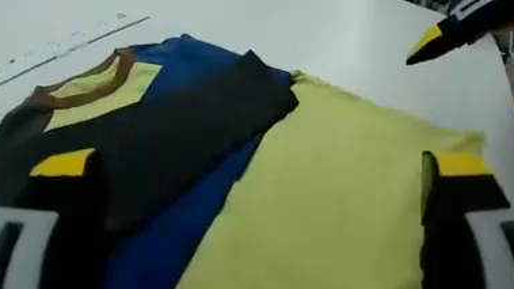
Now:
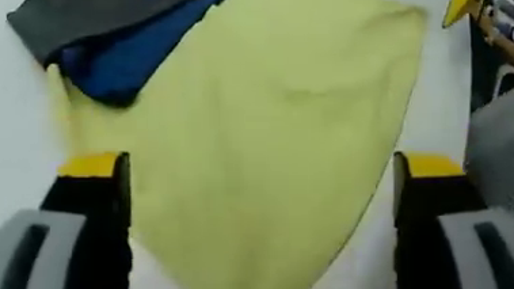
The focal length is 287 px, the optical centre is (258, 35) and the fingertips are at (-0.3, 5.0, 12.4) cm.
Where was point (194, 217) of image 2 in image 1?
out of view
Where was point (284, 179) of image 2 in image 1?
out of view
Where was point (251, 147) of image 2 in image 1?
out of view
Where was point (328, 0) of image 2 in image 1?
[375, 147]
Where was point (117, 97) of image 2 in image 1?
out of view
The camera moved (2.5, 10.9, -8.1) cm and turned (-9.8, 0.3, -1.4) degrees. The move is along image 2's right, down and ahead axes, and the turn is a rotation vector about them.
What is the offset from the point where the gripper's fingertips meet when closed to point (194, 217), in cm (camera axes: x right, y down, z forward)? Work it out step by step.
In image 1: out of view, so can't triangulate
Depth ≈ 13.5 cm
Right of the camera ≈ -3.6 cm
Down from the camera ≈ 10.3 cm
Offset = (right, down, depth) - fingertips = (-3.6, 10.3, 13.5) - (-0.3, 5.0, 12.4) = (-3.3, 5.3, 1.1) cm
Is that point where the fingertips would close? no
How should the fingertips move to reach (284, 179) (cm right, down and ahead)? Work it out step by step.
In image 1: out of view, so can't triangulate
Depth ≈ 16.1 cm
Right of the camera ≈ 1.6 cm
Down from the camera ≈ 9.0 cm
Offset = (right, down, depth) - fingertips = (1.6, 9.0, 16.1) - (-0.3, 5.0, 12.4) = (1.9, 4.0, 3.7) cm
Is that point where the fingertips would close? no
